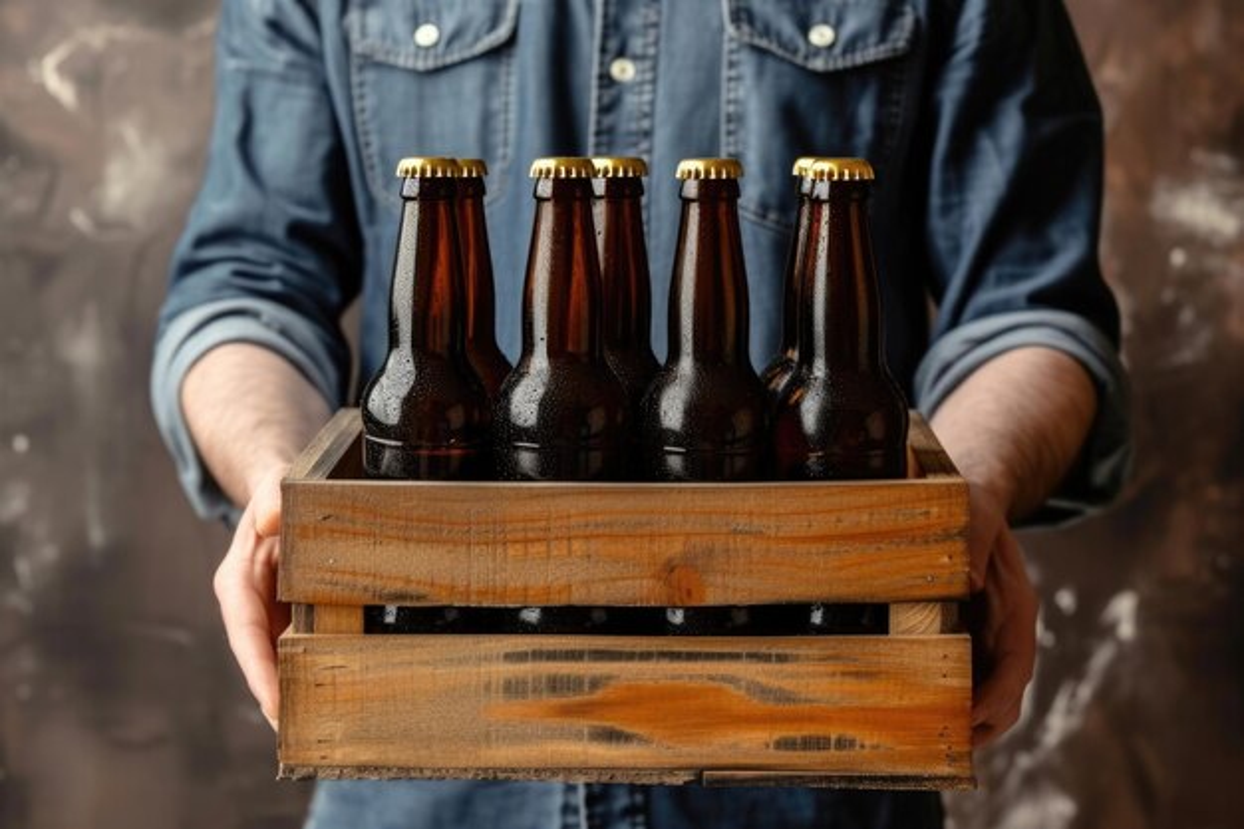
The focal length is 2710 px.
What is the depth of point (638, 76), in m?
1.604
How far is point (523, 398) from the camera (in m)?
1.227
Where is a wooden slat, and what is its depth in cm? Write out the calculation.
Position in the image: (626, 706)
Endpoints: (287, 700), (966, 706)
Span in the image = sqrt((966 - 287)^2 + (706 - 700)^2) = 679 px
Actual span ≈ 30.1 cm
Depth = focal length * actual span / span in the image = 2710 * 30.1 / 679 = 120.1 cm
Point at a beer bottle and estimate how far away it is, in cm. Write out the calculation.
Position in the image: (708, 366)
Endpoints: (704, 633), (708, 160)
Span in the image = sqrt((708 - 704)^2 + (633 - 160)^2) = 473 px
Actual span ≈ 21.5 cm
Depth = focal length * actual span / span in the image = 2710 * 21.5 / 473 = 123.2 cm
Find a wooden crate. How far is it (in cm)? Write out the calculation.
Position in the image: (626, 678)
Endpoints: (293, 625), (966, 637)
Span in the image = sqrt((966 - 293)^2 + (637 - 625)^2) = 673 px
Actual span ≈ 29.8 cm
Depth = focal length * actual span / span in the image = 2710 * 29.8 / 673 = 120.0 cm
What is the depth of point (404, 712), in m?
1.203
